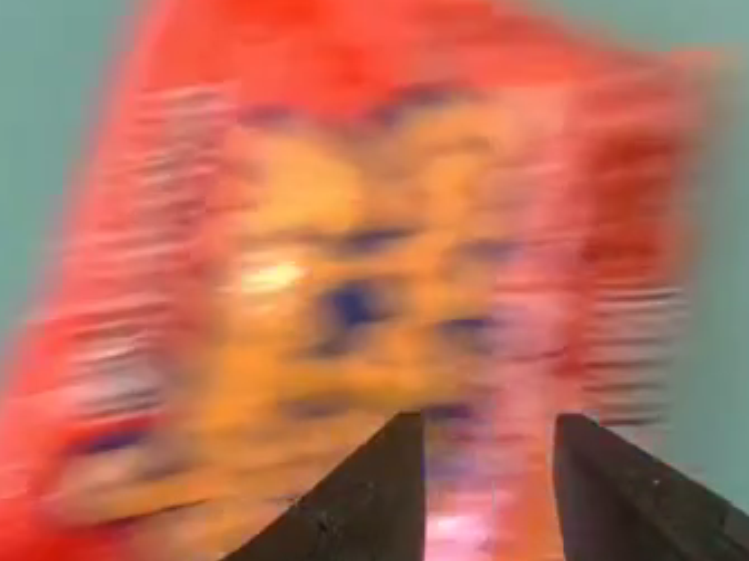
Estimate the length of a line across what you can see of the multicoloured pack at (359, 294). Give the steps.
True size ≈ 13.2 cm
Edge pixels: (61, 234), (659, 356)
Size in pixels = √((659 - 61)² + (356 - 234)²) = 610 px
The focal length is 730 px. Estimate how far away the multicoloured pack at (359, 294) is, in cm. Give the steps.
Depth = focal length · true size / size in pixels = 730 · 13.2 / 610 = 15.8 cm
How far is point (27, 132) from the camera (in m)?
0.151
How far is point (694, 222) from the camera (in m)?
0.171
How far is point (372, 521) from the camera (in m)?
0.071
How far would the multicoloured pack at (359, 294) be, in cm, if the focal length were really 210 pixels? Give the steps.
Depth = focal length · true size / size in pixels = 210 · 13.2 / 610 = 4.5 cm
